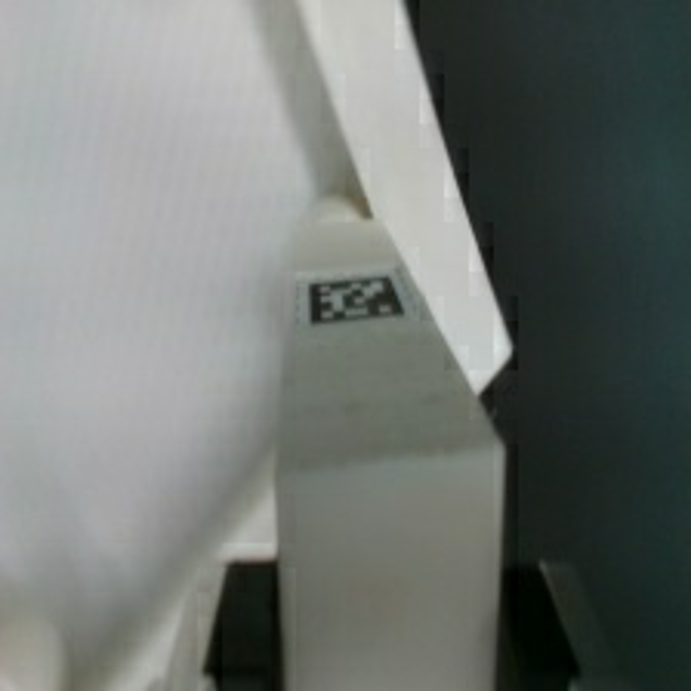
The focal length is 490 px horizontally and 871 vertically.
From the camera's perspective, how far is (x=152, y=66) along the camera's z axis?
6.93 inches

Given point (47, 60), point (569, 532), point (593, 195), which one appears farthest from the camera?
point (569, 532)

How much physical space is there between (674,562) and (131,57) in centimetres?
26.3

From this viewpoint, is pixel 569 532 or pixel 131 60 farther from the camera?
pixel 569 532

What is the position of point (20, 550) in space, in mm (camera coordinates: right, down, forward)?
(-137, 49, 202)

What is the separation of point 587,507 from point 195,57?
0.643 feet

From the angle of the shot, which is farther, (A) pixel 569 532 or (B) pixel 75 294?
(A) pixel 569 532

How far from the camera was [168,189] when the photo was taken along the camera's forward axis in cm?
18.3

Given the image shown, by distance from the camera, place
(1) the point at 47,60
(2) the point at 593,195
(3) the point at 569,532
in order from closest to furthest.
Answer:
(1) the point at 47,60 → (2) the point at 593,195 → (3) the point at 569,532

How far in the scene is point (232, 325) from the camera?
0.635 ft

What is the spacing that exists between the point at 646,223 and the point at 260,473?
6.64 inches

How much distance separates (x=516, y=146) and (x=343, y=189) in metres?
0.069

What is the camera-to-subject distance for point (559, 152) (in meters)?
0.193

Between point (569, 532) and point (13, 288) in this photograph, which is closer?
point (13, 288)

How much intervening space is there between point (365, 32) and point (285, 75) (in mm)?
37

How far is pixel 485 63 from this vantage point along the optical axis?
186 mm

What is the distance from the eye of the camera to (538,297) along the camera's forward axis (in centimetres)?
20.2

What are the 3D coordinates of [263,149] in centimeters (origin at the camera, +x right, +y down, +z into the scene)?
(-3.3, -4.0, 18.3)

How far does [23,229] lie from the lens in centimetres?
18.2

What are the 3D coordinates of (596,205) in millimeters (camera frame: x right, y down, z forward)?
(100, -31, 198)

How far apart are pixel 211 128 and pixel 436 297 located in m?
0.090

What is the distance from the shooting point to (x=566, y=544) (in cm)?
22.3

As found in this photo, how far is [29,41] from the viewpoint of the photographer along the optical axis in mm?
172
